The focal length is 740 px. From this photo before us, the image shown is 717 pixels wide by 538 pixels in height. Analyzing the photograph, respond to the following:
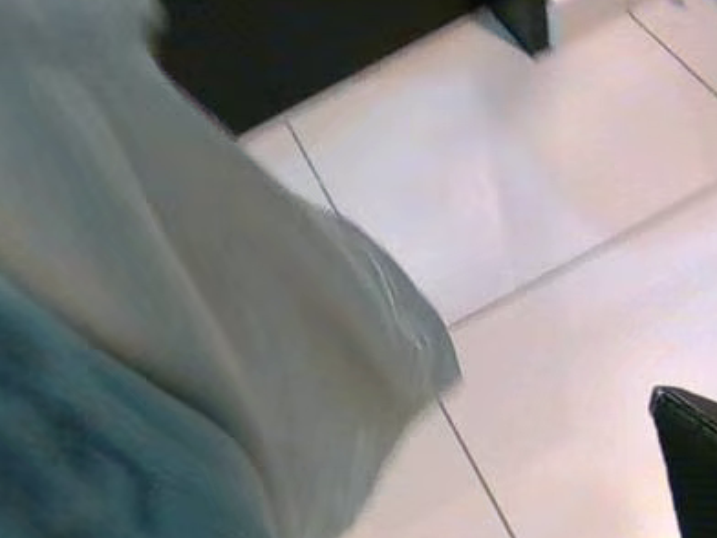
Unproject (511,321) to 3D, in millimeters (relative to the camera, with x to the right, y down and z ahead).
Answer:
(193, 66, 926)

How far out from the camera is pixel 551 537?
0.782 m

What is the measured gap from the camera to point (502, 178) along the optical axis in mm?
1043

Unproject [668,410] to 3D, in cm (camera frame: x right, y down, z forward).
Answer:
(4.5, 2.1, 10.6)

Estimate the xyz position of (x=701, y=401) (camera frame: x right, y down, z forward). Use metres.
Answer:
(0.048, 0.019, 0.101)

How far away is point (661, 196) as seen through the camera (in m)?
0.962

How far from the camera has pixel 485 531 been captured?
80.3 centimetres

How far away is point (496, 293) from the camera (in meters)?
0.951

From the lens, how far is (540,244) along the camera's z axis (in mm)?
973

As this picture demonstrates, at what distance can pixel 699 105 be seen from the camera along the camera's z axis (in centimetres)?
102.1

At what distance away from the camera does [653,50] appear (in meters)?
1.098

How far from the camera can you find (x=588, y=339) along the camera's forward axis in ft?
2.912
